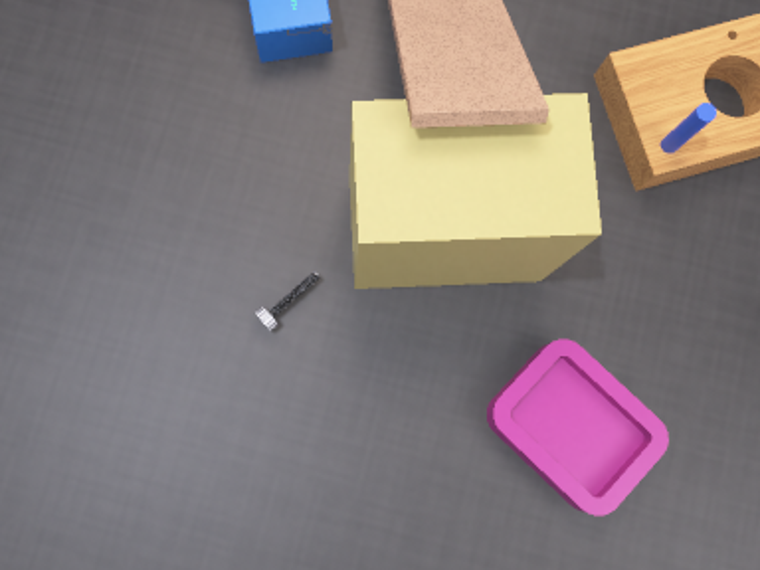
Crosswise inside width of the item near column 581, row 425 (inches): 1.8
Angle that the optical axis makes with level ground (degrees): 78
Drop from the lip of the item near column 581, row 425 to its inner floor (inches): 0.4
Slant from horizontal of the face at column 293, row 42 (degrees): 90
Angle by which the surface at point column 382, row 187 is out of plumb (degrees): 90
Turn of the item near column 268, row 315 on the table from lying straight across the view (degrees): 42
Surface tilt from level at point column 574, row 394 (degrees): 0
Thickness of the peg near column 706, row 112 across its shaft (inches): 0.4
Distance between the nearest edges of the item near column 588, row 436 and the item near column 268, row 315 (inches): 4.7
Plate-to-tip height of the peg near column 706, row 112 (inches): 1.7
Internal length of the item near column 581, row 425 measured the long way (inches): 2.6
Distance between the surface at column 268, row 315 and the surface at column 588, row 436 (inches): 7.4
